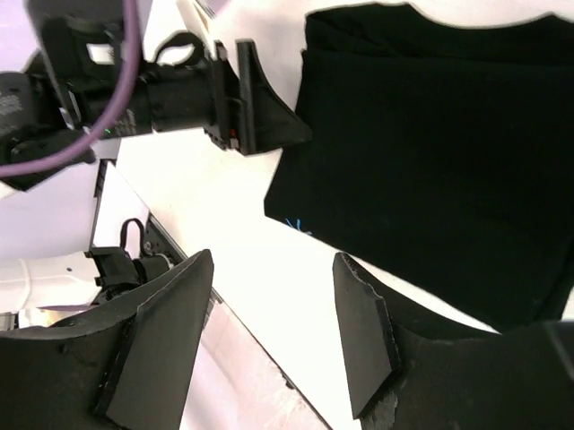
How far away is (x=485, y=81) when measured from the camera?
0.282 meters

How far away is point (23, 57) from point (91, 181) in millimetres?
279

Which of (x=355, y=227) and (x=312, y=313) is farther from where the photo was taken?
(x=312, y=313)

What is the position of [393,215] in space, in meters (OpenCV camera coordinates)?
(0.101, -0.005, 0.335)

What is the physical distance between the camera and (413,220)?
32.3cm

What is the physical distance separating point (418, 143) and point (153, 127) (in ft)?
0.789

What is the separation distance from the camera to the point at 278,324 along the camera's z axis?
465mm

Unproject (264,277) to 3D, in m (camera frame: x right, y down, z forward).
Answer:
(-0.031, 0.077, 0.476)

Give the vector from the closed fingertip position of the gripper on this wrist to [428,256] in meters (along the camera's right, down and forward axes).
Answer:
(0.134, 0.016, 0.169)

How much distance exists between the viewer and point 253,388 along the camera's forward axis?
0.509 meters

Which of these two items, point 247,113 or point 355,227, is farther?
point 355,227

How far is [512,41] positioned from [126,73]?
30.3cm

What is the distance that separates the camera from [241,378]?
1.726 ft

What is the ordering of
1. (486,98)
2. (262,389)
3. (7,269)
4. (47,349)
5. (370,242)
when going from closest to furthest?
(47,349) → (486,98) → (370,242) → (7,269) → (262,389)

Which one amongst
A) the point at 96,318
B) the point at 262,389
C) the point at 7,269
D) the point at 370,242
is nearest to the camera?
the point at 96,318

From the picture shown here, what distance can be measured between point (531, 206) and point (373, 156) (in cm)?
14.0

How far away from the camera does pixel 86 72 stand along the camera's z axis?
0.261 m

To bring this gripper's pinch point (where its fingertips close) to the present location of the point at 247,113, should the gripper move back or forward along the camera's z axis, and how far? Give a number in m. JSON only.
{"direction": "forward", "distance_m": 0.166}

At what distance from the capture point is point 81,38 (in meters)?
0.240

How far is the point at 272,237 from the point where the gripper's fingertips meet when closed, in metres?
0.312

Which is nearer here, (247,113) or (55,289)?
(247,113)

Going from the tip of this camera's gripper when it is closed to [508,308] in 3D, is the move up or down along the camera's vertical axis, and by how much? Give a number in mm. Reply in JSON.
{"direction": "down", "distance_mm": 55}

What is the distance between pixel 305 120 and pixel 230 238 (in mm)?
209

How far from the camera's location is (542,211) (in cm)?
25.7

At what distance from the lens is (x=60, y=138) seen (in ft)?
0.884

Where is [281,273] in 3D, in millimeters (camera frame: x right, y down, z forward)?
(-8, 69, 455)

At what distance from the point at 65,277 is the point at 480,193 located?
1.597ft
